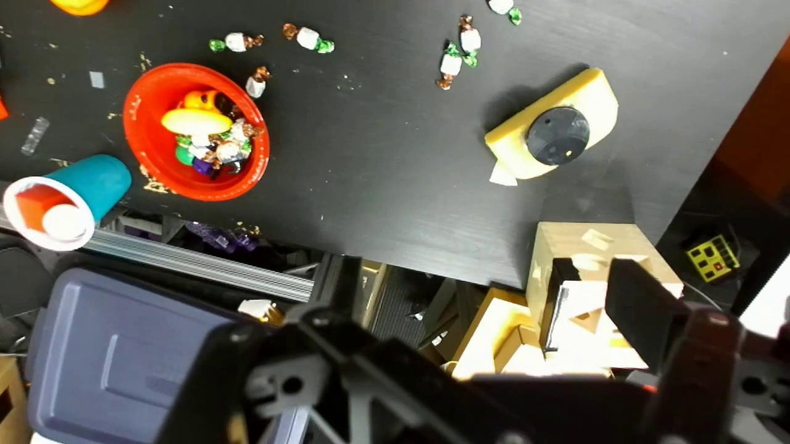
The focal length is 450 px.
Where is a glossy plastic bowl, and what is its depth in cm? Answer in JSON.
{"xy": [212, 189], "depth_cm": 59.0}
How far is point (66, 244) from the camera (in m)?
0.539
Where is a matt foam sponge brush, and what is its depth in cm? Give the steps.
Location: (594, 100)
Endpoints: (494, 168), (613, 93)
Size in the image = √((613 − 494)² + (168 − 93)²) = 141 px
Real size ≈ 16.8 cm
Distance from the camera = focal length × real size / size in the image = 450 × 16.8 / 141 = 53.6 cm
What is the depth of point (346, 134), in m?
0.602
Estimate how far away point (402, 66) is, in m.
0.557
